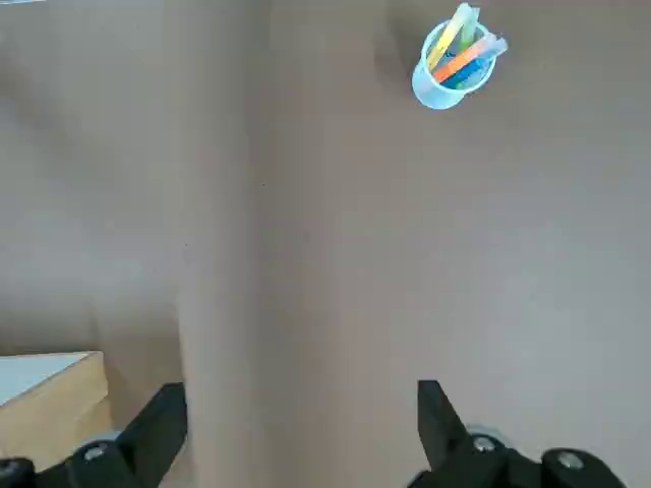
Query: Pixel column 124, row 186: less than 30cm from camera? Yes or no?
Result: No.
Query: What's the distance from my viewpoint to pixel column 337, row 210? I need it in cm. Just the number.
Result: 59.9
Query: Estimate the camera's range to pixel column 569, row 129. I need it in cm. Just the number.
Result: 56.9
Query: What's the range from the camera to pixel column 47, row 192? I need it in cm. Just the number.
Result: 62.1
